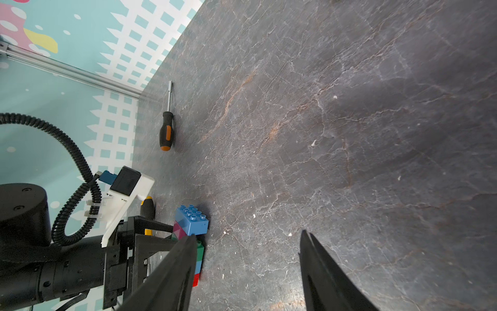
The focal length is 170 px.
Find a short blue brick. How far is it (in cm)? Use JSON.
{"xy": [190, 218], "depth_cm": 28.0}
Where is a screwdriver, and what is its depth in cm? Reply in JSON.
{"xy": [166, 130], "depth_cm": 43.0}
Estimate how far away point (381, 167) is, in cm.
14.2
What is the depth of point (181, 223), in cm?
29.0
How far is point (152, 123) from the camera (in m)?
0.589
